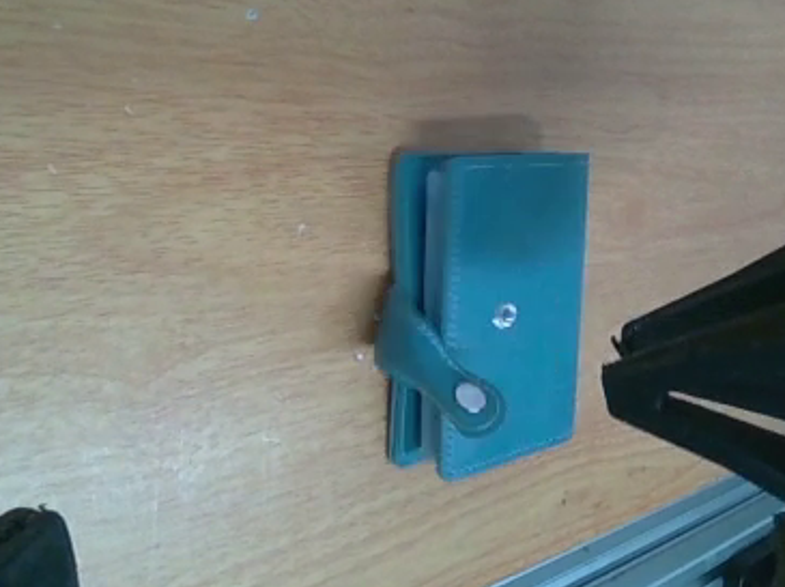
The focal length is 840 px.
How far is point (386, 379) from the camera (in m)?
0.27
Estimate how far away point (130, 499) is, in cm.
22.0
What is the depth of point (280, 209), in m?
0.24
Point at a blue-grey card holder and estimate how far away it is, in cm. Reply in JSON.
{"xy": [476, 347], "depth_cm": 26.9}
